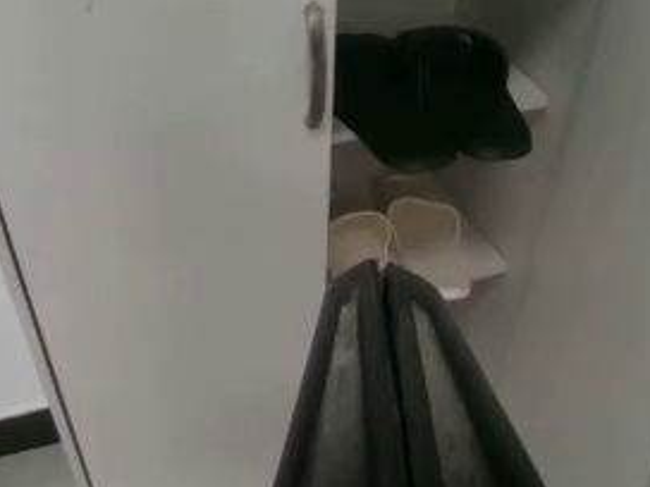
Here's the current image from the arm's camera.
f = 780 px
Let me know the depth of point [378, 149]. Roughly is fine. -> Approximately 0.68 m.
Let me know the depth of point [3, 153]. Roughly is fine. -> Approximately 0.52 m.
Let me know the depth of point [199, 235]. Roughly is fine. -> Approximately 0.62 m.
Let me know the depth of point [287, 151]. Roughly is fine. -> Approximately 0.61 m.
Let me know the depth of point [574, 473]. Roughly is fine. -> Approximately 0.91 m.
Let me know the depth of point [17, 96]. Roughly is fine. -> Approximately 0.50 m.
